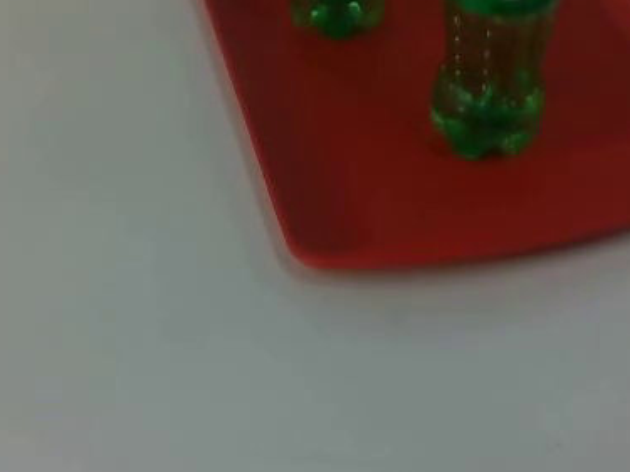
Query: How far is the tray near [385, 178] from where the picture was taken?
Result: Around 576 mm.
Query: Distance to the surface at [279, 123] exceeds distance to the surface at [377, 279] by how much?
Result: Around 85 mm.
Query: i need the depth for the surface at [68, 266]
Result: Around 539 mm.
Query: Depth estimate for the surface at [575, 365], please.
Result: Around 487 mm.
